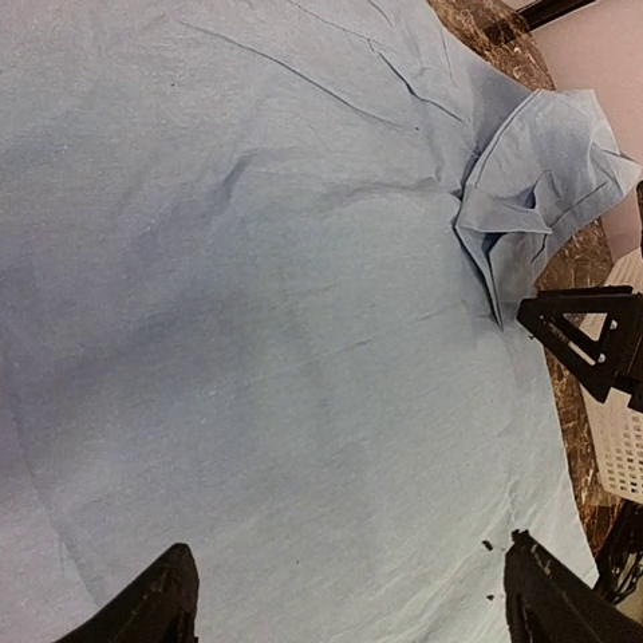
To get the tool pointing straight at the cloth at pixel (215, 335), which way do I go and by how much?
Answer:
Left 5.3 cm, up 1.0 cm
find the forward offset of the cloth at pixel (215, 335) from the fingertips along the approach axis
Answer:
9.7 cm
